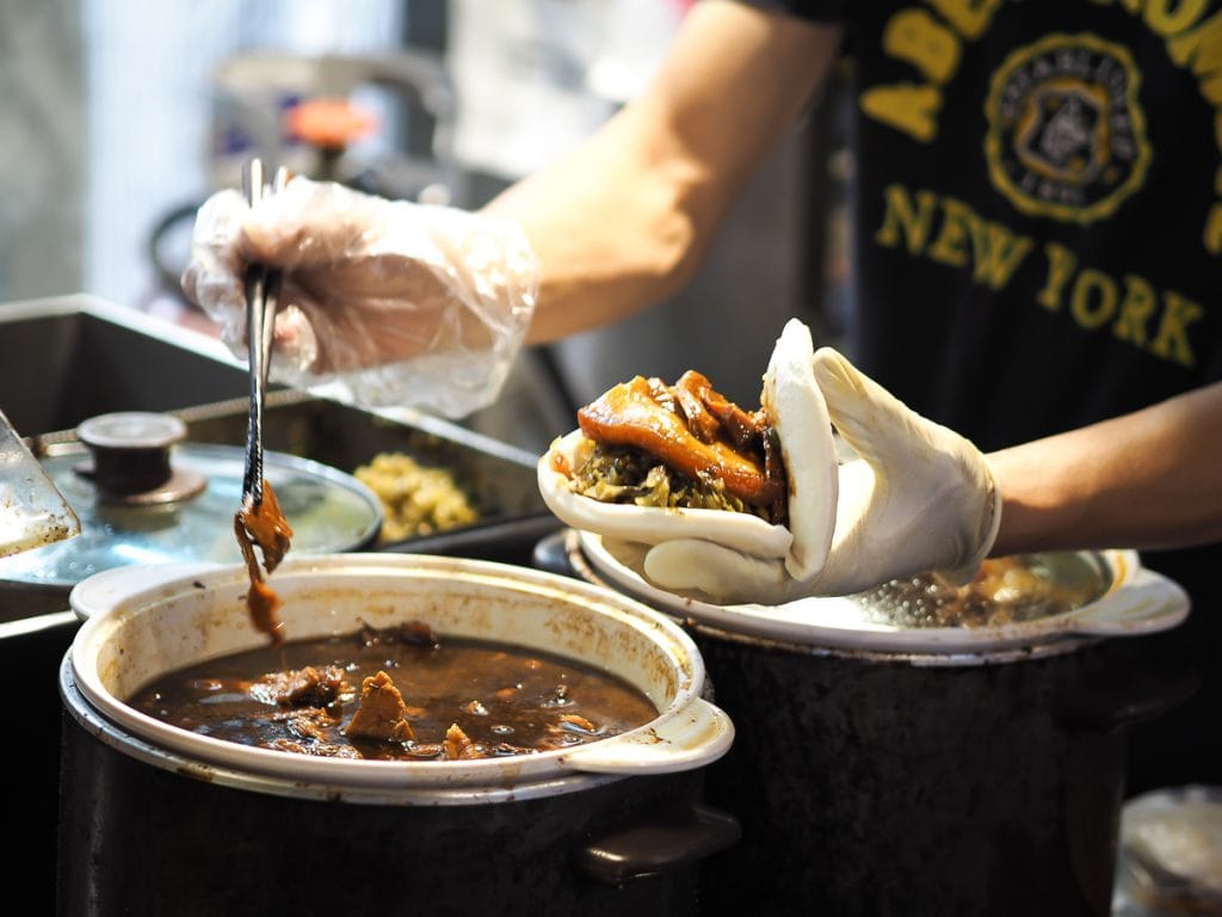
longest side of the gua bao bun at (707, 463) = 14.1 centimeters.
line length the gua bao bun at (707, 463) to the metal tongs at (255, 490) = 23.8 centimeters.
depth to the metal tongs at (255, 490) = 116.7 centimeters.
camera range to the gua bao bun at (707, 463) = 109.1 centimeters.
